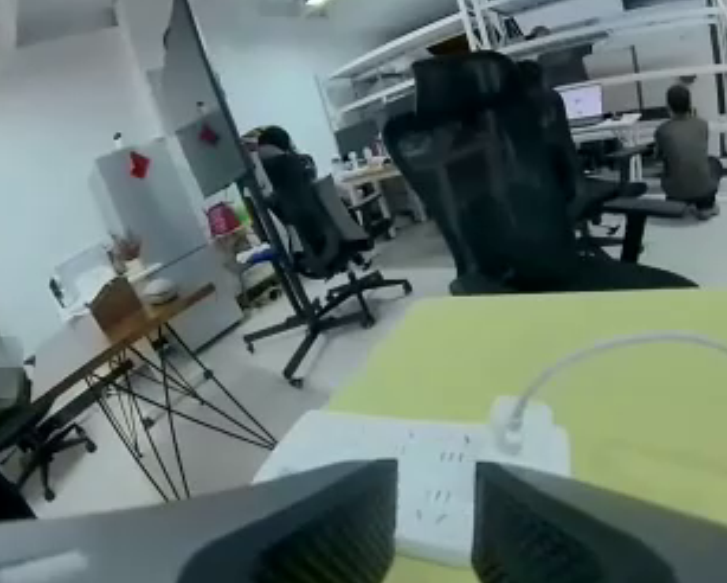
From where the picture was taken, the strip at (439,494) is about nineteen centimetres away.
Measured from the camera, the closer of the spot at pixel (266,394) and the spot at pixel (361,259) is the spot at pixel (266,394).
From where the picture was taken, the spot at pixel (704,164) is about one hundred forty-nine centimetres away.
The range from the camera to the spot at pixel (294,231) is two hundred one centimetres.
